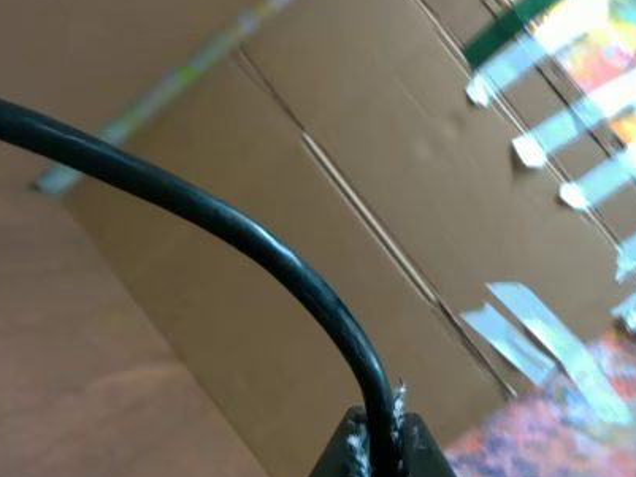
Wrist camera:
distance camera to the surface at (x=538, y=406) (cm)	86.2
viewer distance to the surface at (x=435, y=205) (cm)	89.5
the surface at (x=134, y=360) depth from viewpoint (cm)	88.0
